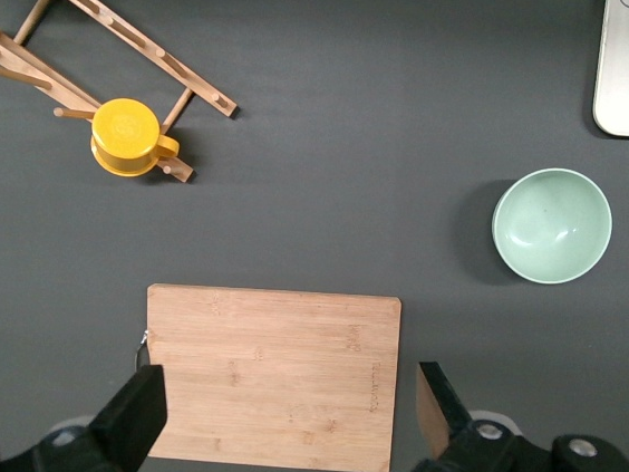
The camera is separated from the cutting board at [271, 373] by 571 millimeters.
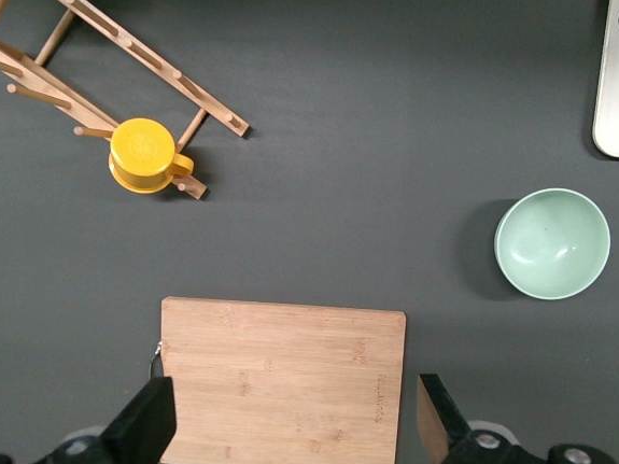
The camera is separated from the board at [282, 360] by 561 millimeters.
